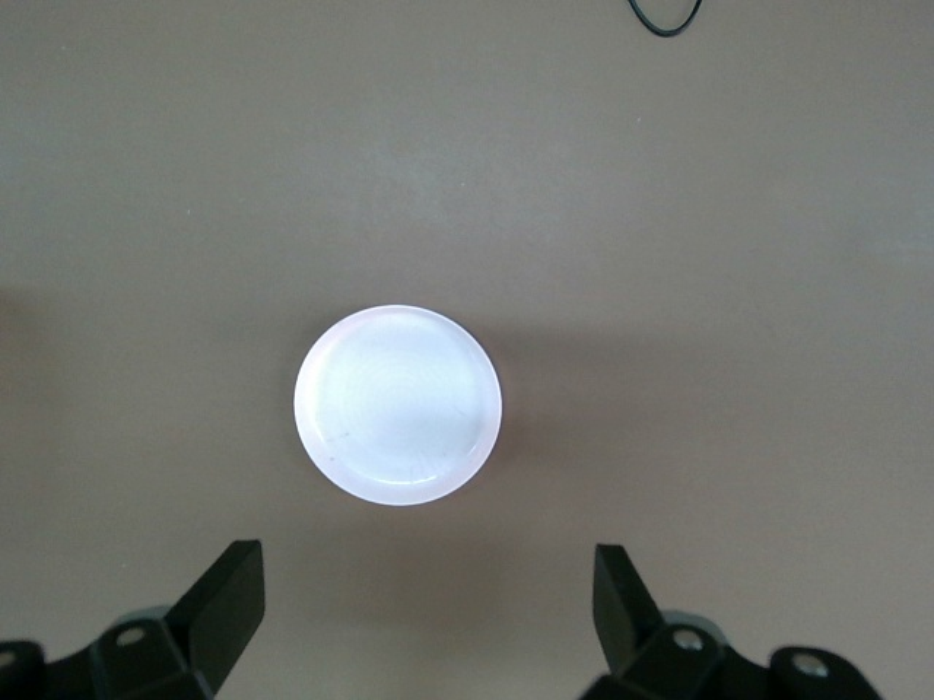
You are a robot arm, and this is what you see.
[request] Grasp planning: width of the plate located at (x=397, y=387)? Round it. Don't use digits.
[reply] eighteen centimetres
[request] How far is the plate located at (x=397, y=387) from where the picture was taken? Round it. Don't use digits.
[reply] fifty-two centimetres
